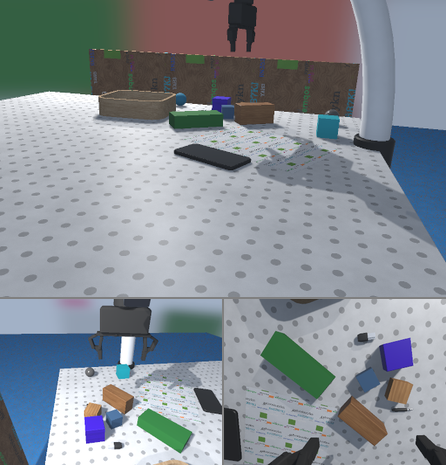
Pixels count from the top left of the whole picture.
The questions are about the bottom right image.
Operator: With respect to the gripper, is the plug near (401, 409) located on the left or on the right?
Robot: right
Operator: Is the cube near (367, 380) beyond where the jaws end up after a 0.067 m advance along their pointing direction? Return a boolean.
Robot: true
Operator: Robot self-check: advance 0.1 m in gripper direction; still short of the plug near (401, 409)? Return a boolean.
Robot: true
